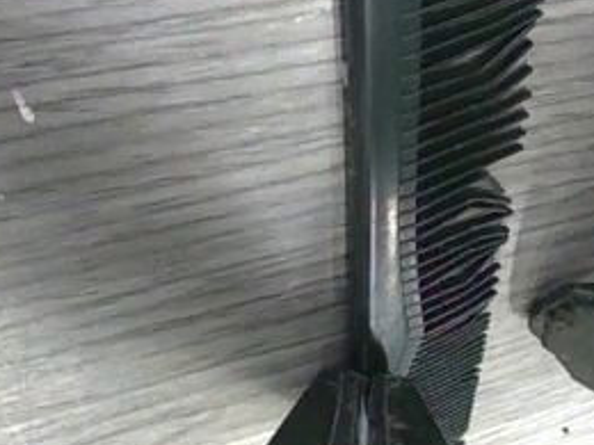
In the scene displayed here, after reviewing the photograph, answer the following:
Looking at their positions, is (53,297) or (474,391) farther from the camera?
(474,391)

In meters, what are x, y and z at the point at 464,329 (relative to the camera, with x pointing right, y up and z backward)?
(0.026, -0.017, -0.150)

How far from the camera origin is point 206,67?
0.337 ft

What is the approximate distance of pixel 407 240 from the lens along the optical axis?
0.428ft

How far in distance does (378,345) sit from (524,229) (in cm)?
2.8

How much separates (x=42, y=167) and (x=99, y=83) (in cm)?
1.1

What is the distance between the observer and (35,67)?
0.095 m

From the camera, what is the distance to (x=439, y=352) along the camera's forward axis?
0.151 meters

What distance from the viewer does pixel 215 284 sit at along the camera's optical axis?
124 mm

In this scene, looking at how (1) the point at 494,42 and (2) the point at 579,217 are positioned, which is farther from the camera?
(2) the point at 579,217

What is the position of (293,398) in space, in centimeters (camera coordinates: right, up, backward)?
(0.0, -2.5, -14.2)

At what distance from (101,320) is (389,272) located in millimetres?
38

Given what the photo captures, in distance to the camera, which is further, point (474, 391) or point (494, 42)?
point (474, 391)

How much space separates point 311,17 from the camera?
0.104 metres

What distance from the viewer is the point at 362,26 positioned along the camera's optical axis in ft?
0.343

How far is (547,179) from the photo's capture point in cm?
13.8

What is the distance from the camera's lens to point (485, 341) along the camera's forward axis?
0.519 ft

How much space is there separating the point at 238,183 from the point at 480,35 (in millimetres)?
33

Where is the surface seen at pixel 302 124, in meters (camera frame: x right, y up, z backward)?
(0.001, 0.011, -0.113)

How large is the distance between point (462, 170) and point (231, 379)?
1.70 inches

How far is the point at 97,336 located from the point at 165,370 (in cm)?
1.3
